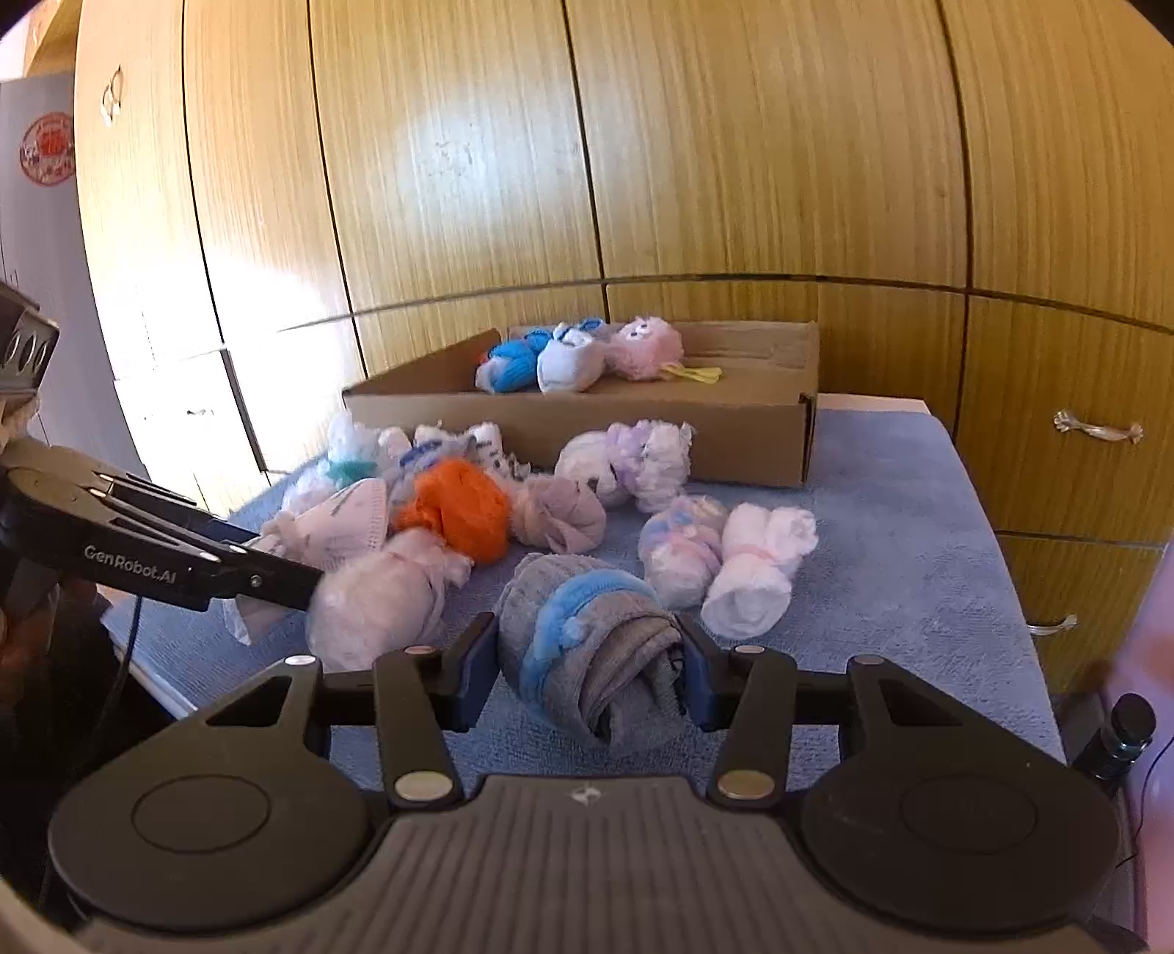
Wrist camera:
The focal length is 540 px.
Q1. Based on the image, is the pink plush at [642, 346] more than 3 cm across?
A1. yep

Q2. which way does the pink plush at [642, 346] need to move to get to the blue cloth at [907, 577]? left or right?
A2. right

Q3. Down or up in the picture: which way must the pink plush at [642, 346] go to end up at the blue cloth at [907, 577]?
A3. down

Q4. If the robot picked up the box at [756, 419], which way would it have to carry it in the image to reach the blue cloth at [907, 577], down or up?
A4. down

